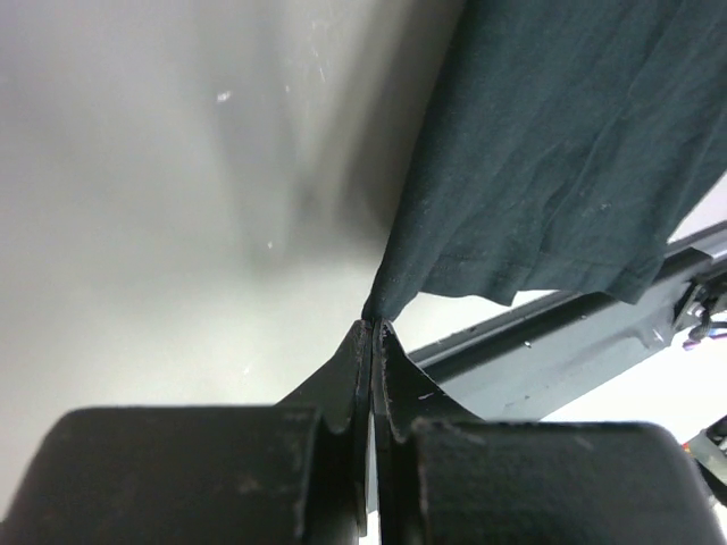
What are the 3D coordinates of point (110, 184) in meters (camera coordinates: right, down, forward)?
(-0.070, -0.024, 0.119)

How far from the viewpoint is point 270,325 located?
7.02 inches

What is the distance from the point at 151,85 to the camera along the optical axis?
0.110 m

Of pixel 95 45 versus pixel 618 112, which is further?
pixel 618 112

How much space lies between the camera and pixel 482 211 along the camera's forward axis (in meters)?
0.196

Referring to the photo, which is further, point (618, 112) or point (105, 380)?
point (618, 112)

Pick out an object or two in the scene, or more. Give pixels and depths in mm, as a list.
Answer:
- dark cloth (568,148): 201 mm

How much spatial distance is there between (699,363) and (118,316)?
656mm

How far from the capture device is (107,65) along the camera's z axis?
0.104 meters

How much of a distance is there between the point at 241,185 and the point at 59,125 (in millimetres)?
48

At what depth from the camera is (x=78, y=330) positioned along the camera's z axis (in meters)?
0.140

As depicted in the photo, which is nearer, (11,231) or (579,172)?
(11,231)

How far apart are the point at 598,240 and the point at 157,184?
9.02 inches

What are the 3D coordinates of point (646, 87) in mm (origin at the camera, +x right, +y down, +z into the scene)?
(128, -86, 203)

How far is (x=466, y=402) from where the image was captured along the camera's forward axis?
0.297 metres

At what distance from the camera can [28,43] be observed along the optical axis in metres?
0.095

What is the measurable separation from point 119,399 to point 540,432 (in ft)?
0.564

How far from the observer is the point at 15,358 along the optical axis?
0.135 metres
